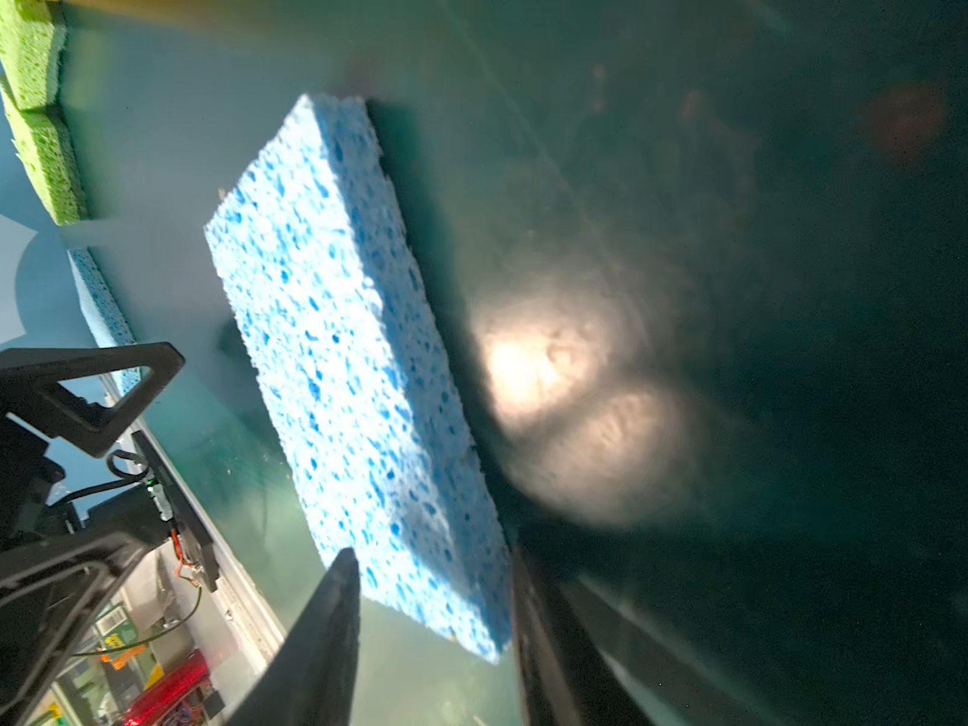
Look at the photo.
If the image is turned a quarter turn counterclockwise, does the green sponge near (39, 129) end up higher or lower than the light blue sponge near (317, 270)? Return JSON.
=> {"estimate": "lower"}
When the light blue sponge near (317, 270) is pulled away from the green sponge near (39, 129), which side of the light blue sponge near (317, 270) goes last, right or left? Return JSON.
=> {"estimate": "left"}
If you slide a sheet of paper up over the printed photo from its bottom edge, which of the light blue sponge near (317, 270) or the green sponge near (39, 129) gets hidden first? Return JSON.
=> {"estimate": "the light blue sponge"}
